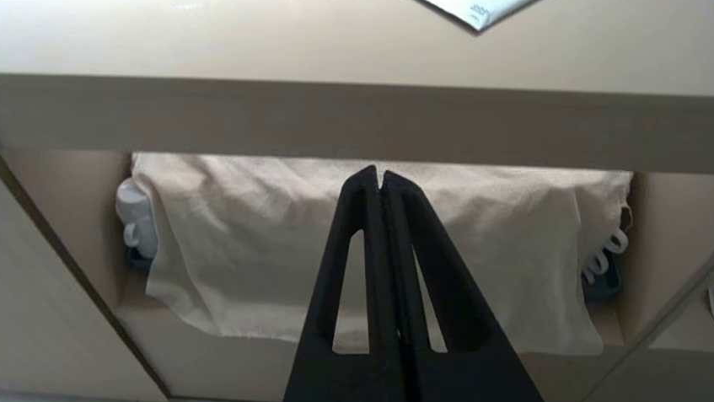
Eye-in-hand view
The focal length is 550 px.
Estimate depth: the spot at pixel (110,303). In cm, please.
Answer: 83.0 centimeters.
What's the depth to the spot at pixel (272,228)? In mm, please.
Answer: 825 millimeters.
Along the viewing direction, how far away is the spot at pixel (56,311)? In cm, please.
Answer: 82.0 centimeters.
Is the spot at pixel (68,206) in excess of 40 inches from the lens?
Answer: No.
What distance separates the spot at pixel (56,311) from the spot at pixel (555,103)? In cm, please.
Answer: 75.6 centimeters.
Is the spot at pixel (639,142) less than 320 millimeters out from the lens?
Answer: No.
